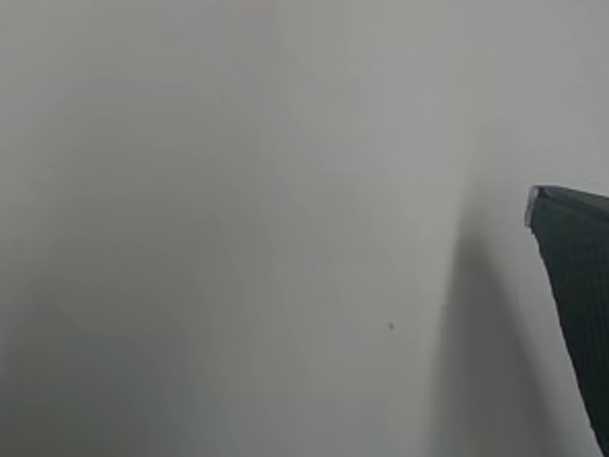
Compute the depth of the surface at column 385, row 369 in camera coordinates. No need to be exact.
0.11 metres, roughly.
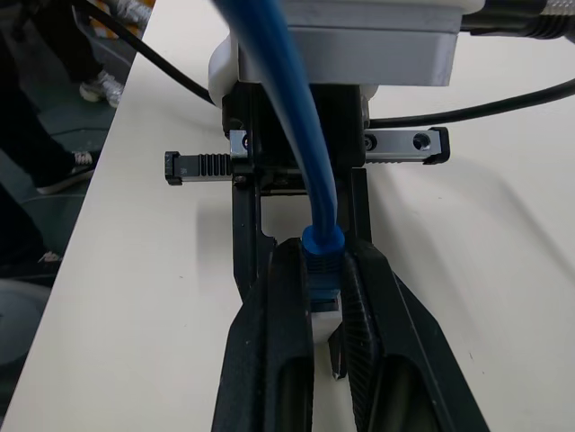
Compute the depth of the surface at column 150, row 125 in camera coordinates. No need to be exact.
0.23 metres, roughly.
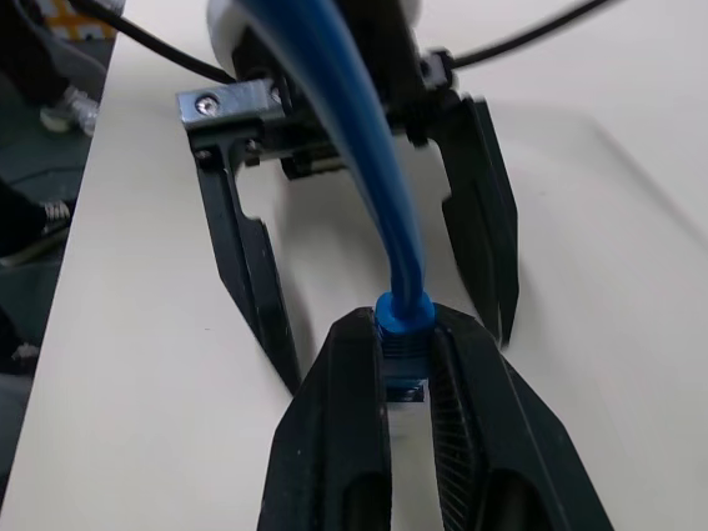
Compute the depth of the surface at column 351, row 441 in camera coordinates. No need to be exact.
0.06 metres, roughly.
